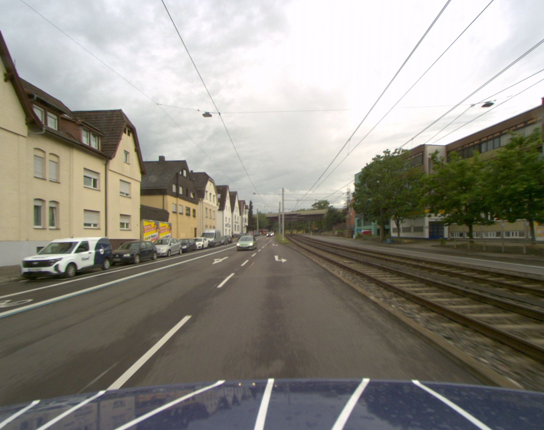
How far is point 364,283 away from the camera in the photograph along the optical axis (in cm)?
965

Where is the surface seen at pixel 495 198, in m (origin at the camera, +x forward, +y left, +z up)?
(21.21, -16.71, 1.17)

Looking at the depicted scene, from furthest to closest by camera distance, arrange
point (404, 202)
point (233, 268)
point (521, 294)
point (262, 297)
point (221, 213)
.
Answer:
point (221, 213) → point (404, 202) → point (233, 268) → point (521, 294) → point (262, 297)

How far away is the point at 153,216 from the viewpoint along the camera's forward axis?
1284 inches

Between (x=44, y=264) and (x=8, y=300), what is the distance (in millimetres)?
3034

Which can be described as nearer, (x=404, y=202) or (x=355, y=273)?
(x=355, y=273)

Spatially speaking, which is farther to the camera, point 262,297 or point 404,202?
point 404,202

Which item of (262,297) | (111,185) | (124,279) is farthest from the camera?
(111,185)

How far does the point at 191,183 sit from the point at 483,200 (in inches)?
1477

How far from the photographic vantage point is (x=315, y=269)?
14119 millimetres

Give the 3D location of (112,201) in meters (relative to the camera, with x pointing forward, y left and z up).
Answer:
(24.68, 13.88, 1.13)

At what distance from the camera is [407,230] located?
52.1m

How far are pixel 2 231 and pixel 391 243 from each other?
43348mm

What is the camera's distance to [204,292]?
27.5 ft

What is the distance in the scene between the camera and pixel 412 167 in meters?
50.8

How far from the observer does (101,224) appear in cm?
2336

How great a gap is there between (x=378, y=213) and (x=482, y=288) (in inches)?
1700

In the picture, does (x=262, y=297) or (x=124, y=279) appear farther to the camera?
(x=124, y=279)

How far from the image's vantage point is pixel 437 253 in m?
27.1

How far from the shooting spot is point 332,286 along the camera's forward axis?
964 cm

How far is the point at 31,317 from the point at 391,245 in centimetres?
4227

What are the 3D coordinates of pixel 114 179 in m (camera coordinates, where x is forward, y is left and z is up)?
(25.14, 13.87, 3.06)

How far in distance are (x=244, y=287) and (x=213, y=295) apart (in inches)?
50.6
